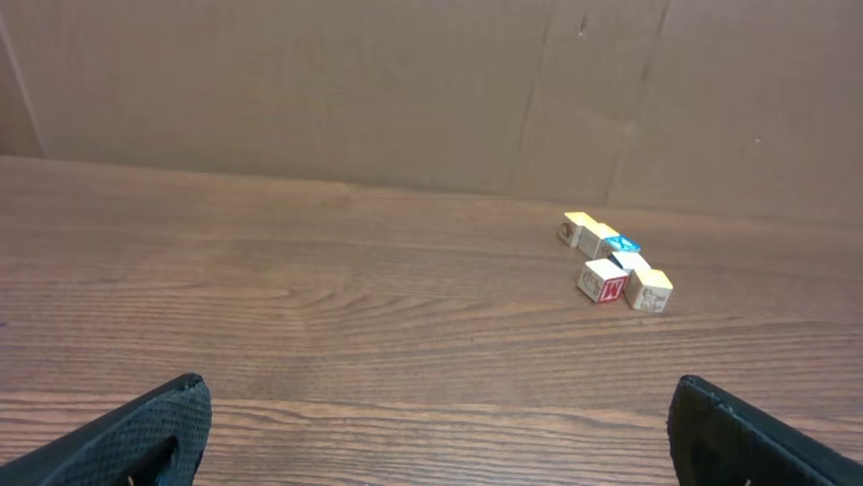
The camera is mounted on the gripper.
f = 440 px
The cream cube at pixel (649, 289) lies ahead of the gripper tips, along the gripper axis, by 282 millimeters.
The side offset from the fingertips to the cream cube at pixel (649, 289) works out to 205 millimeters to the right.
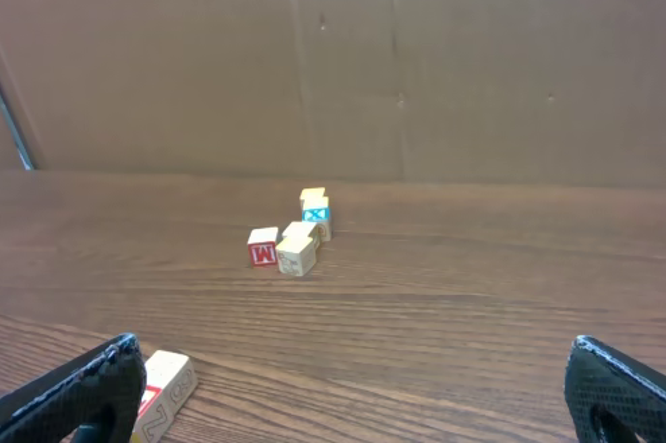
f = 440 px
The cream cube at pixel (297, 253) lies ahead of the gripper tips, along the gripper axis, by 306 millimeters.
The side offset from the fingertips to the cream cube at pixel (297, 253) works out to 57 millimeters to the left.
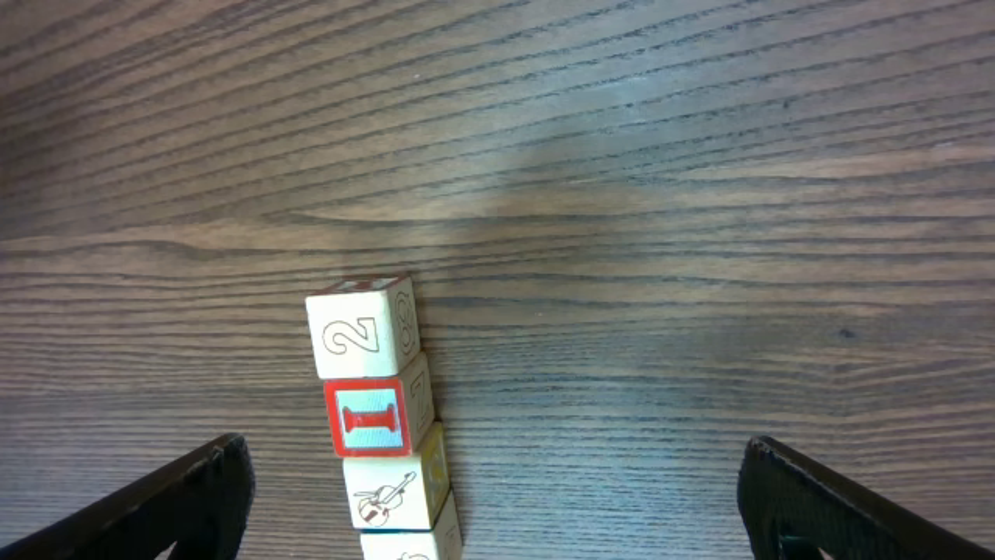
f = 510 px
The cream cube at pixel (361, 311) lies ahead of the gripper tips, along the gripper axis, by 79 millimeters.
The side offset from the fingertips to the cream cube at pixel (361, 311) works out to 45 millimeters to the left.
